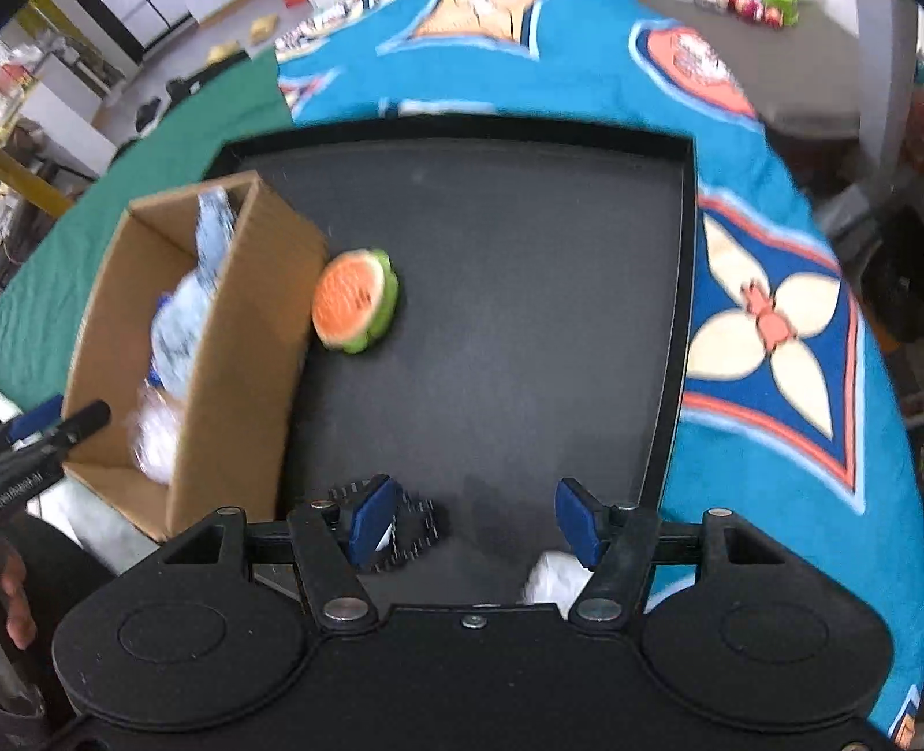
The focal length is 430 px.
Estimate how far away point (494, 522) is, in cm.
23.0
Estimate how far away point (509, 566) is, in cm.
22.4
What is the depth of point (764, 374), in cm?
21.3
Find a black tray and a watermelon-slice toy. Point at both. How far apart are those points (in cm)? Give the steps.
Black tray: at (520, 376), depth: about 24.3 cm
Watermelon-slice toy: at (356, 301), depth: about 24.3 cm
Difference in the image plane: about 10.5 cm
Depth difference = 24.3 - 24.3 = 0.0 cm
Total distance = sqrt(difference in the image plane^2 + depth difference^2) = sqrt(10.5^2 + 0.0^2) = 10.5 cm
